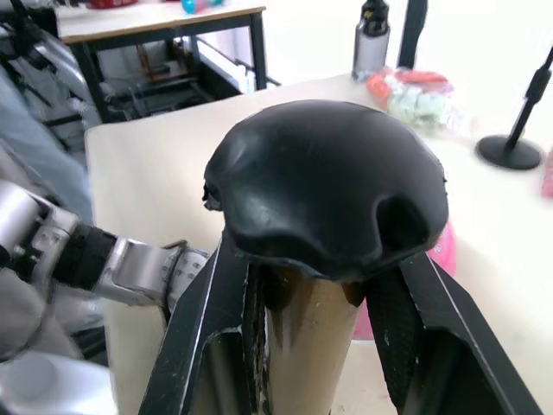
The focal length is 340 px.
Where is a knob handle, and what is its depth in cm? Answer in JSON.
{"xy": [327, 185], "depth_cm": 5.7}
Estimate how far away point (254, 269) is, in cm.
7.4
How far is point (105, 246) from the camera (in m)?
0.321
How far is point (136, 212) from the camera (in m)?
0.525
